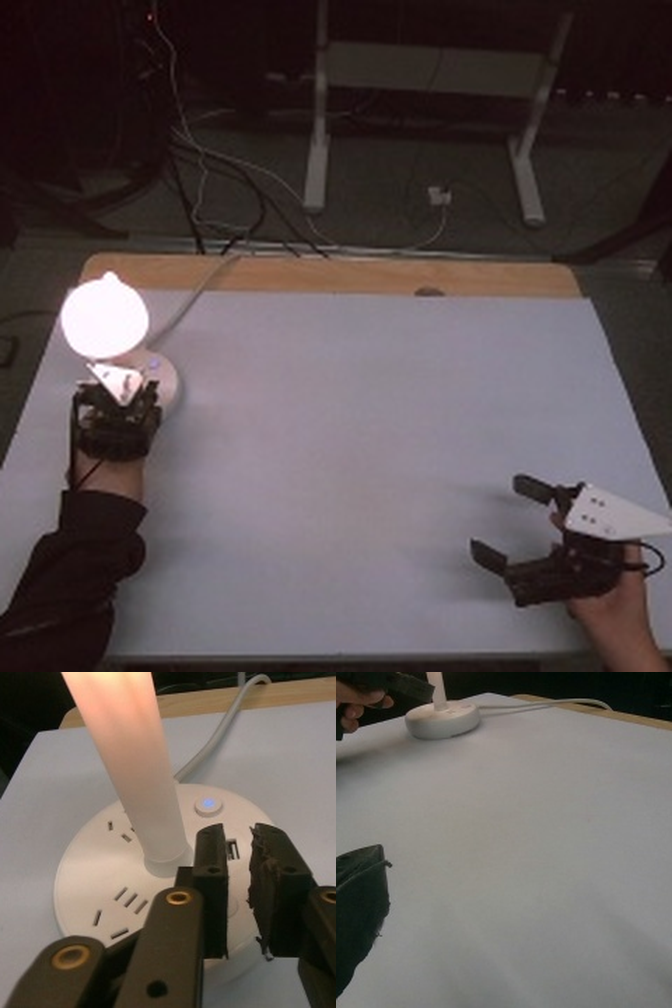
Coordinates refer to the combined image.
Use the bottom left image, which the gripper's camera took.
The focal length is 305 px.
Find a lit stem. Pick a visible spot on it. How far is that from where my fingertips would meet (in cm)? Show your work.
Where the fingertips would meet: pixel (236, 860), depth ≈ 11.4 cm
Lit stem: pixel (129, 762), depth ≈ 10.0 cm
Ahead = object depth - fingertip depth = 10.0 - 11.4 = -1.4 cm
Right of the fingertips ≈ -3.6 cm
Down from the fingertips ≈ -3.3 cm
Total distance = sqrt(ahead^2 + right^2 + down^2) = sqrt((-1.4)^2 + (-3.6)^2 + (-3.3)^2) = 5.1 cm
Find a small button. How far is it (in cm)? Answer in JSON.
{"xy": [207, 804], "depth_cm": 17.4}
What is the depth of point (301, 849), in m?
0.19
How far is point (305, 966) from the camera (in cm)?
7.6
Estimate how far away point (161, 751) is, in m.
0.10
